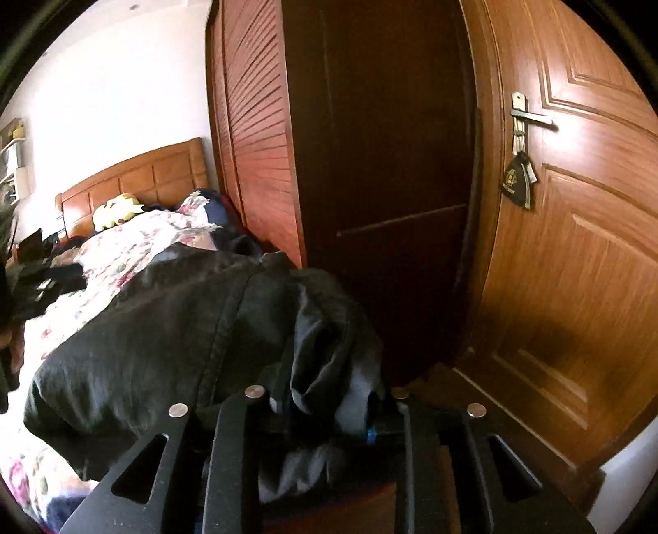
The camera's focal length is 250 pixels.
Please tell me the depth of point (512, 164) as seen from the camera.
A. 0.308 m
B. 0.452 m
B
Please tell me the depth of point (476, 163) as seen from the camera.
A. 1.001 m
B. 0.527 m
B
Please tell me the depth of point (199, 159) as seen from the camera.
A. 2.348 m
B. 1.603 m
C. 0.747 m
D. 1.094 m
B
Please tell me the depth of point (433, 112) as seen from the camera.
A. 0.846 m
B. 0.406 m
B
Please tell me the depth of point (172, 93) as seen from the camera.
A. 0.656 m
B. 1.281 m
B
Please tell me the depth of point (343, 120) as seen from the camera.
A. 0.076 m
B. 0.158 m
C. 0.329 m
C
